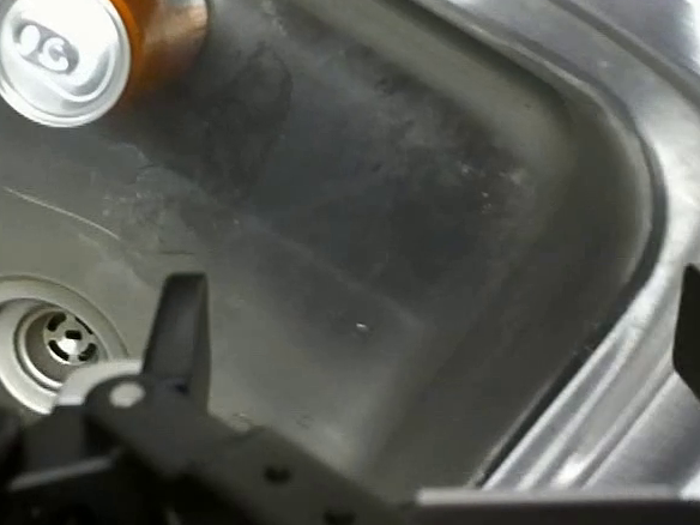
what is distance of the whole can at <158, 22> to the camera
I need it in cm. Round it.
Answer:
about 32 cm
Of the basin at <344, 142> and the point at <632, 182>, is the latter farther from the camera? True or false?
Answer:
false
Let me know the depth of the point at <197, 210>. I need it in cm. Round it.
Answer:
about 42 cm
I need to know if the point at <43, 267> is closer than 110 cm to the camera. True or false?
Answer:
true
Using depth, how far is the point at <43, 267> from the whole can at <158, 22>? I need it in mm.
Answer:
about 183 mm
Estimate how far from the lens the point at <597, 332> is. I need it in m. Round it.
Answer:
about 0.30 m
